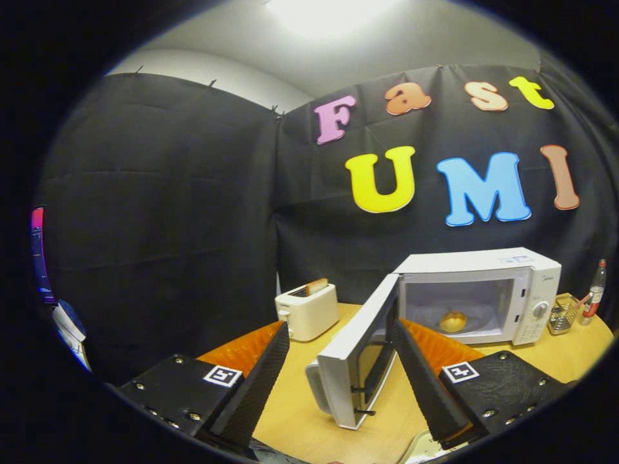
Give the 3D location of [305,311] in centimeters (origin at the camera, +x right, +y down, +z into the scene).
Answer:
(-1.5, 24.3, 52.9)

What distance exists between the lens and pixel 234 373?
0.07 meters

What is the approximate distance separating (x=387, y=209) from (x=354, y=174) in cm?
24.2

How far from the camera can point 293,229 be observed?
1.06 m

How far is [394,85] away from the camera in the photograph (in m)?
0.77

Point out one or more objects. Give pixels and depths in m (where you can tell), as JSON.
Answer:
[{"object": "white microwave", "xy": [484, 267], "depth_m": 0.318}, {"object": "round bread roll", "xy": [452, 320], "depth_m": 0.380}, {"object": "small wire basket", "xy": [563, 316]}, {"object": "orange mat", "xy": [242, 351], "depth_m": 0.100}, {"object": "white toaster", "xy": [307, 312], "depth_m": 0.534}, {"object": "bottle", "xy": [594, 290]}]

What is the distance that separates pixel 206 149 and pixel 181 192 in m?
0.26

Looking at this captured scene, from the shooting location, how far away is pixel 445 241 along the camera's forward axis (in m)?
0.67

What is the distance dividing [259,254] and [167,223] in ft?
1.56

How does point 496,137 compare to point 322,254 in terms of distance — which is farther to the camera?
point 322,254

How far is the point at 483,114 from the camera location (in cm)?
51.0

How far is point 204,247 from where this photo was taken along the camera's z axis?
81.3cm

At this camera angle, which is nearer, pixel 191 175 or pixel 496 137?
pixel 496 137

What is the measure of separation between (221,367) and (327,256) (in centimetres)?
89.2

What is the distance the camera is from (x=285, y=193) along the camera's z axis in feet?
3.60

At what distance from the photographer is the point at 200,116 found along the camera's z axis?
0.79 meters

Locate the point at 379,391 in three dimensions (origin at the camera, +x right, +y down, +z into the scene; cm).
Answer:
(12.0, 35.9, 27.9)

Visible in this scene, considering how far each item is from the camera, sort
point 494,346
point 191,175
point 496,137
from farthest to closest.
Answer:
point 191,175
point 496,137
point 494,346
